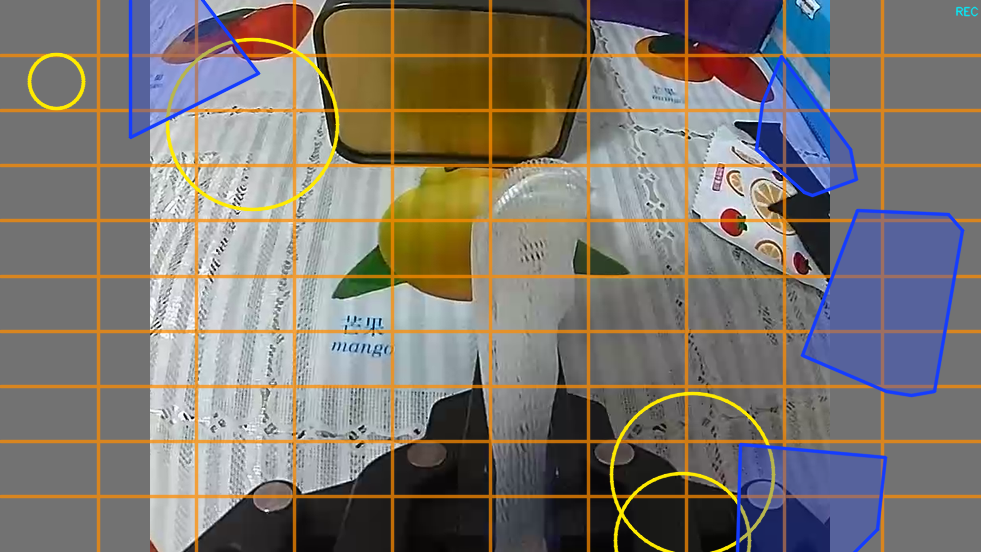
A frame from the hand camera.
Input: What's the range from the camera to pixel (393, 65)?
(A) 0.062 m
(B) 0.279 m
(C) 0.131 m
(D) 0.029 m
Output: C
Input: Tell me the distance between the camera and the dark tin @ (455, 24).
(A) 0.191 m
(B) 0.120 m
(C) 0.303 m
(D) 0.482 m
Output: B
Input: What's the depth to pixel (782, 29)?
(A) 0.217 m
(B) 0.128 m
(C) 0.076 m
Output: A
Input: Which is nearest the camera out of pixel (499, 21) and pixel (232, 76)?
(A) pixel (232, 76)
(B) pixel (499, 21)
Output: B
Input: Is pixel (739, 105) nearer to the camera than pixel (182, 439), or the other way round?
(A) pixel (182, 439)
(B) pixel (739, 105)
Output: A
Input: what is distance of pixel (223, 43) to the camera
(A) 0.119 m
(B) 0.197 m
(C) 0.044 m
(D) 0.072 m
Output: B
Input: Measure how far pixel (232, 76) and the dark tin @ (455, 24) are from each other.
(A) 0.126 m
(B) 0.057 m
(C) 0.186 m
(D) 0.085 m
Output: A
